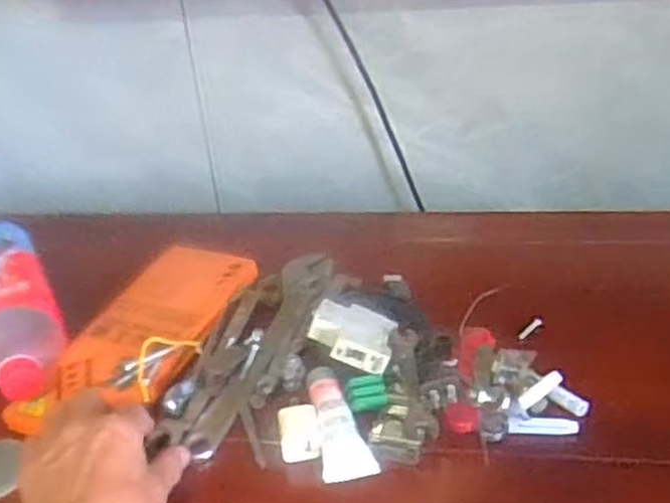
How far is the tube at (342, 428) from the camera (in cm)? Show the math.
Endpoints: (328, 367), (347, 481)
Actual size ≈ 8.4 cm
Size in pixels = √((347 − 328)² + (481 − 367)²) = 116 px
Focal length ≈ 750 px
Depth = focal length × actual size / size in pixels = 750 × 8.4 / 116 = 54.3 cm
